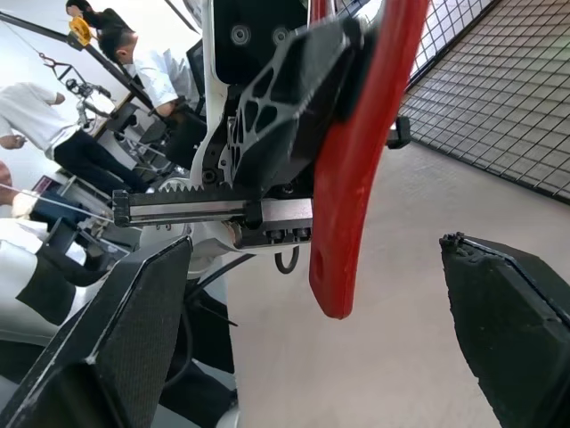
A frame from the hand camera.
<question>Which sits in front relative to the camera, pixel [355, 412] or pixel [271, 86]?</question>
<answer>pixel [271, 86]</answer>
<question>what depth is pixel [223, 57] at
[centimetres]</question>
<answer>13.7</answer>
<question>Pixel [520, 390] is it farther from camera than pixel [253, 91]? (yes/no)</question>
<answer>No</answer>
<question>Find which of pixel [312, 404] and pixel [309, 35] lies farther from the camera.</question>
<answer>pixel [312, 404]</answer>
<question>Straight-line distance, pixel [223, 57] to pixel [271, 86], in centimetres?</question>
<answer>7.3</answer>
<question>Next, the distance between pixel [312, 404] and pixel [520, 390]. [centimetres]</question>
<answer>19.2</answer>
